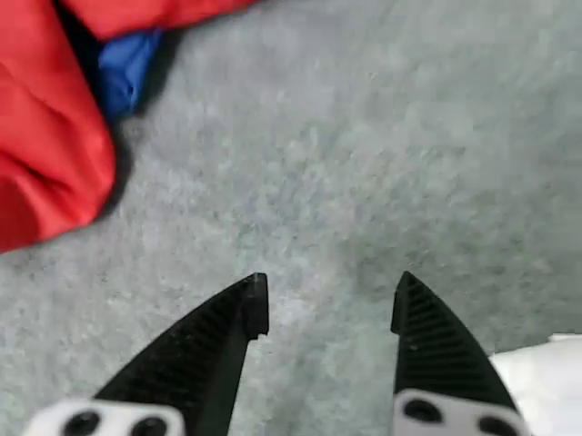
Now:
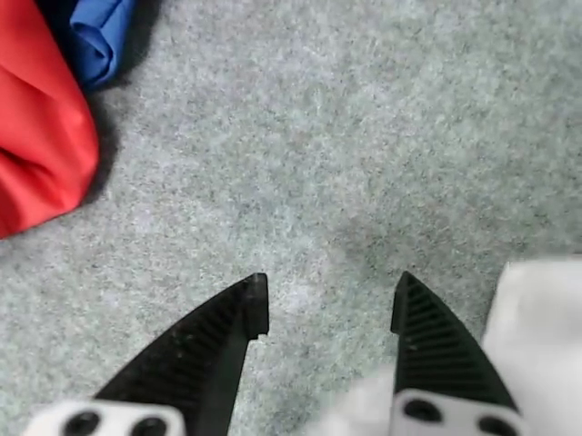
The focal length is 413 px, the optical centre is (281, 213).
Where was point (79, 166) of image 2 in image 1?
[96, 185]
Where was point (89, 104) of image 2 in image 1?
[110, 131]
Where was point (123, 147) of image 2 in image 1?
[136, 170]
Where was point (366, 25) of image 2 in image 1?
[356, 74]
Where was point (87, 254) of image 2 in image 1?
[98, 268]
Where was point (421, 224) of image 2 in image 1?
[406, 247]
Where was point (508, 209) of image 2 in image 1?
[486, 234]
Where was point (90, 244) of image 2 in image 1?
[101, 259]
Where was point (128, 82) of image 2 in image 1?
[145, 113]
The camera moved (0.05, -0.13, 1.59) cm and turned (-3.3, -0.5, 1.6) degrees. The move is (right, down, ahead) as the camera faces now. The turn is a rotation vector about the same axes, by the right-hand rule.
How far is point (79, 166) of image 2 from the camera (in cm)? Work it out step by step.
Same point in image 1: (96, 185)
Lens distortion: small
With the camera's turn undone = (96, 185) rotated by (3.3, 0.5, -1.6) degrees = (98, 166)
Parallax in x = 98 − 79 = 19 px
Pixels from centre = 98 − 281 = -183 px
Depth = (focal length × move right − pixels from centre × move ahead) / parallax = (413 × 0.05 − (-183) × 1.59) / 19 = (20.65 − (-290.97)) / 19 = 311.62 / 19 = 16.4 cm
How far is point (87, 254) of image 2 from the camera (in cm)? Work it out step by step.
Same point in image 1: (98, 268)
Lens distortion: small
With the camera's turn undone = (98, 268) rotated by (3.3, 0.5, -1.6) degrees = (105, 249)
Parallax in x = 105 − 87 = 18 px
Pixels from centre = 105 − 281 = -176 px
Depth = (focal length × move right − pixels from centre × move ahead) / parallax = (413 × 0.05 − (-176) × 1.59) / 18 = (20.65 − (-279.84)) / 18 = 300.49 / 18 = 16.7 cm
